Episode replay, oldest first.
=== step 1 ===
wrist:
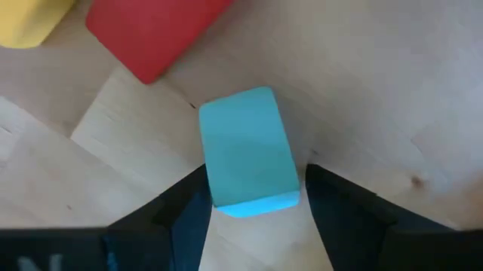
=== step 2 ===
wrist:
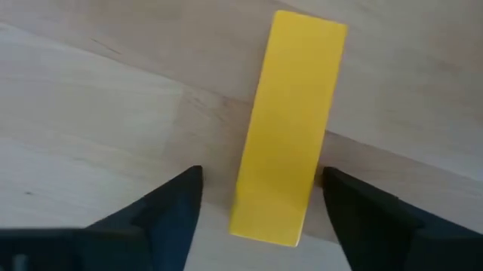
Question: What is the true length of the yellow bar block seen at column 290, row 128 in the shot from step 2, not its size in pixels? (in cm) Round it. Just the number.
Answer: 8

